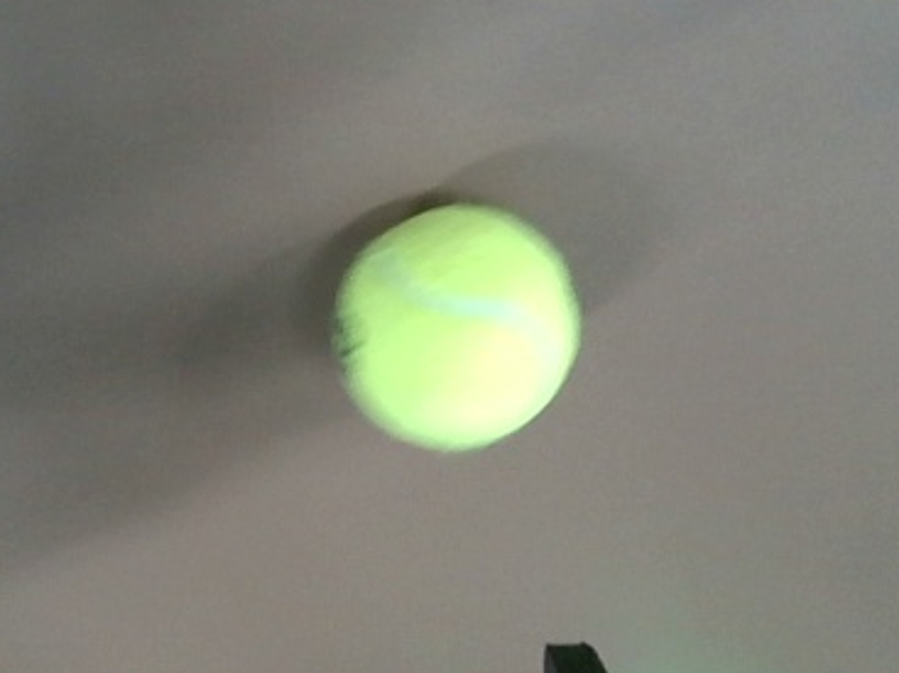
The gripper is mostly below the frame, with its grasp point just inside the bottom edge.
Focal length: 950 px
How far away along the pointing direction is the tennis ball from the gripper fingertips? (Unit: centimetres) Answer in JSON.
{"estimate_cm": 9.4}
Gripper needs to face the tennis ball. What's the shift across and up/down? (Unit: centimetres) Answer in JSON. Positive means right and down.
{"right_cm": 4.5, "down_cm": -5.2}
